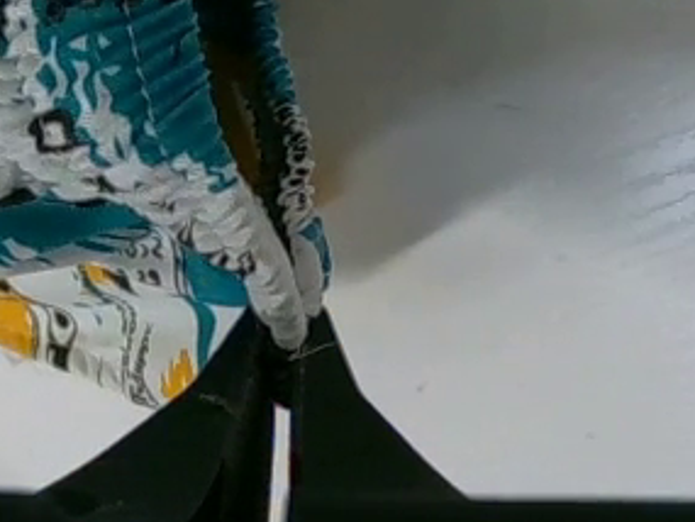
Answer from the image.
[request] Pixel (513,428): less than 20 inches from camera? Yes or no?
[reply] yes
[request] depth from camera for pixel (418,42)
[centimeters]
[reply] I'd say 15.3 centimeters.
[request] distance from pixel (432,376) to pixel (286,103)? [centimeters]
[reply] About 9.4 centimeters apart.
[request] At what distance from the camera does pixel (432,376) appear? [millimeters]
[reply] That's 206 millimeters.
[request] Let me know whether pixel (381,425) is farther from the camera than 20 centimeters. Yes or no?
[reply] no
